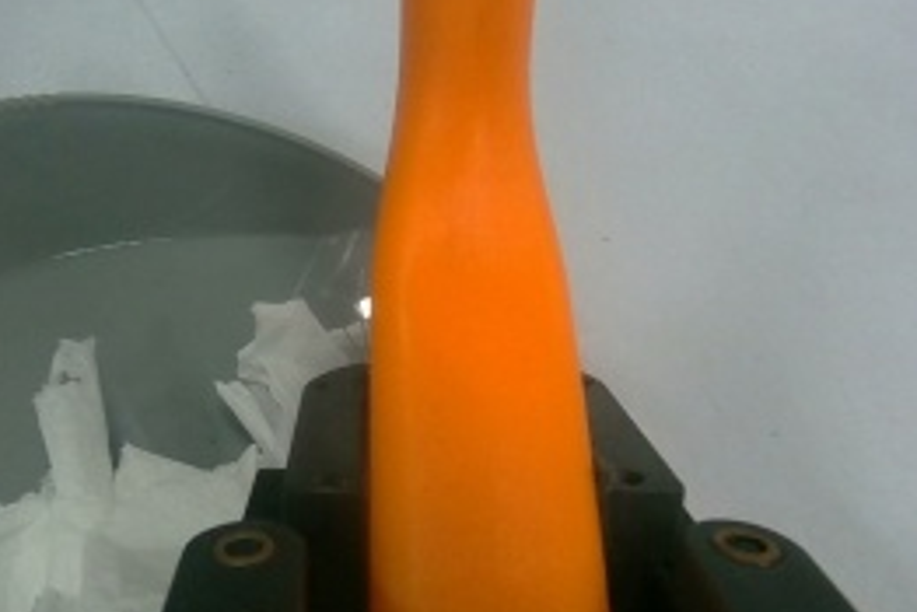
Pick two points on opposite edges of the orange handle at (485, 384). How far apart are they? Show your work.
Physical size ≈ 2.3 cm
Edge pixels: (372, 384), (579, 384)
Apparent size = 579 − 372 = 207 px
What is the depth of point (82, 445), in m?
0.162
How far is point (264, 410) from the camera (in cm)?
15.8
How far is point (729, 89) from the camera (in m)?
0.174
